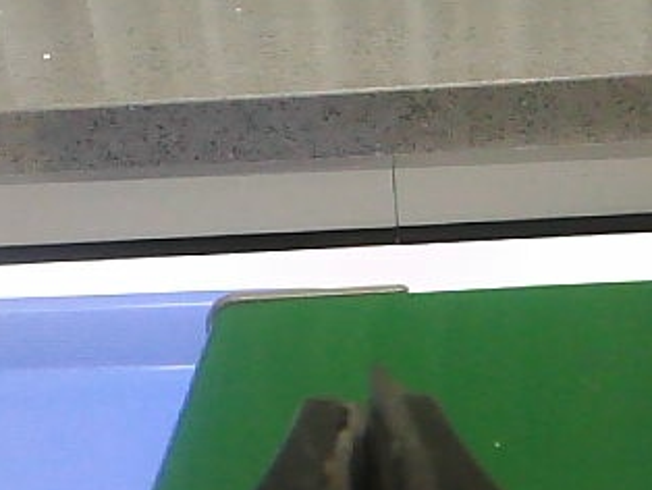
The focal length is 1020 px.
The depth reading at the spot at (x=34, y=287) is 59.0 centimeters.
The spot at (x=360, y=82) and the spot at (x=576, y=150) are 12.7 centimeters apart.
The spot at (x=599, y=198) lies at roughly 58.9 centimeters from the camera.
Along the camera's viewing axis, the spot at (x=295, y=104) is 56.5 centimeters out.
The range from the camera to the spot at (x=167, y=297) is 49.9 centimeters.
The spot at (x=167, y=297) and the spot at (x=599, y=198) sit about 25.9 centimeters from each other.
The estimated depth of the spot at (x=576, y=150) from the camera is 56.8 centimeters.
